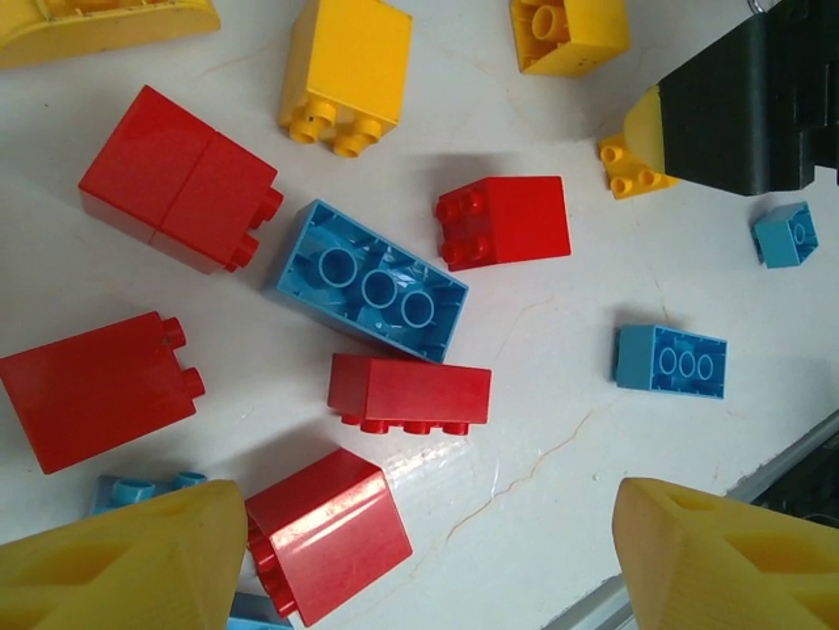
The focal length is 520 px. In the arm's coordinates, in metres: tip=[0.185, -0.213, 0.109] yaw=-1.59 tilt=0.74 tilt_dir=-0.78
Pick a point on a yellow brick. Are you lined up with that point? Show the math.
Yellow brick: pixel (566, 38)
Going straight down, the gripper lands at: (277, 434)
Error right in the picture ≈ 0.108 m
Error up in the picture ≈ 0.155 m
Picture right, in the arm's axes = (cos(yaw), sin(yaw)) = (cos(-1.59), sin(-1.59)) = (-0.019, -1.000)
Picture up, in the arm's axes = (-sin(yaw), cos(yaw)) = (1.000, -0.019)
Move = error right × picture right + error up × picture up = 0.108 × (-0.019, -1.000) + 0.155 × (1.000, -0.019) = (0.153, -0.111) m
New position = tip + move = (0.185, -0.213) + (0.153, -0.111) = (0.338, -0.324) m
Length of the move = √(0.153² + (-0.111)²) = 0.189 m
Lined up (within 0.02 m)? 0.189 ≥ 0.02, so no
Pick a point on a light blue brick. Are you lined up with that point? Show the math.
Light blue brick: pixel (784, 232)
Going straight down, the gripper lands at: (277, 434)
Error right in the picture ≈ 0.304 m
Error up in the picture ≈ 0.097 m
Picture right, in the arm's axes = (cos(yaw), sin(yaw)) = (cos(-1.59), sin(-1.59)) = (-0.019, -1.000)
Picture up, in the arm's axes = (-sin(yaw), cos(yaw)) = (1.000, -0.019)
Move = error right × picture right + error up × picture up = 0.304 × (-0.019, -1.000) + 0.097 × (1.000, -0.019) = (0.091, -0.306) m
New position = tip + move = (0.185, -0.213) + (0.091, -0.306) = (0.276, -0.519) m
Length of the move = √(0.091² + (-0.306)²) = 0.319 m
Lined up (within 0.02 m)? 0.319 ≥ 0.02, so no
